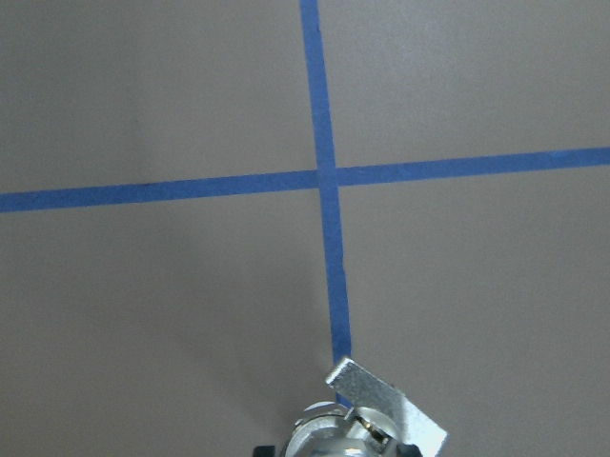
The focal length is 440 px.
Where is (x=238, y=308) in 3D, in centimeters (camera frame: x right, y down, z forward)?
(-3.5, 4.1, 23.3)

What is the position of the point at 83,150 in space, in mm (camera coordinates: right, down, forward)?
(-119, -43, 237)

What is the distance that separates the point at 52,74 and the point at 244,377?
194 mm

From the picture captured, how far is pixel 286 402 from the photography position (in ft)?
0.755

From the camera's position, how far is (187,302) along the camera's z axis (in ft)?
0.764

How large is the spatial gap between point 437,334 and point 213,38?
201 millimetres

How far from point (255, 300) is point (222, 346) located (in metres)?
0.029

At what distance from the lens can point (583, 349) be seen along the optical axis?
0.234m

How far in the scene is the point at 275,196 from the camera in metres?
0.237

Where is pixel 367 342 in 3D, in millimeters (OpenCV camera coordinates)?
(33, 59, 233)

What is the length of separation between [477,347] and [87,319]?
0.206 meters

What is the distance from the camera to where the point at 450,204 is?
0.238 meters

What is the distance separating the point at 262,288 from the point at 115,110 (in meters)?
0.124

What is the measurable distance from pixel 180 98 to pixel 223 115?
0.99 inches

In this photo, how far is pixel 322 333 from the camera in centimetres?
23.2

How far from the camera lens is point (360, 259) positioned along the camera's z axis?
0.773 feet

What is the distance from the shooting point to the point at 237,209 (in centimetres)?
23.7

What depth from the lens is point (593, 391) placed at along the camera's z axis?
233mm
